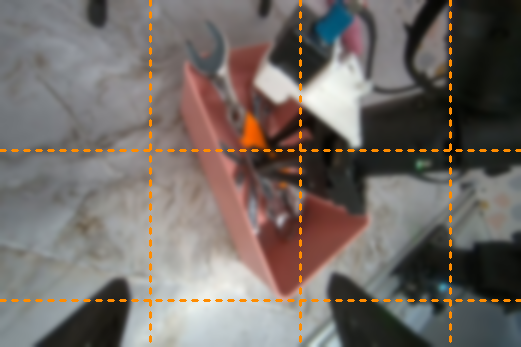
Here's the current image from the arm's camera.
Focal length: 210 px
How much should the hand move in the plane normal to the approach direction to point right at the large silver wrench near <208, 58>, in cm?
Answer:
Jog 1.9 centimeters to the left and 8.8 centimeters up.
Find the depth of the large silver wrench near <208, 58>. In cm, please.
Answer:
18.6 centimeters.
